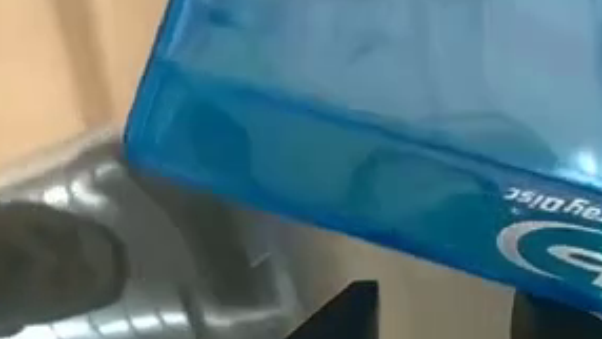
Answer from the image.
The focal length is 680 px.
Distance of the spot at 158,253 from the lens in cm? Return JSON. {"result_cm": 15.4}
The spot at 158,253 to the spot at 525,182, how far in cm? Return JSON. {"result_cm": 8.5}
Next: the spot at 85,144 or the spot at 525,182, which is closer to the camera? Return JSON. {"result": "spot at 525,182"}
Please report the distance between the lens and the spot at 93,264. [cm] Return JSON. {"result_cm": 16.0}
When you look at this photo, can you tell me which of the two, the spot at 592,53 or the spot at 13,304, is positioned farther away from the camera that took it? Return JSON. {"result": "spot at 13,304"}
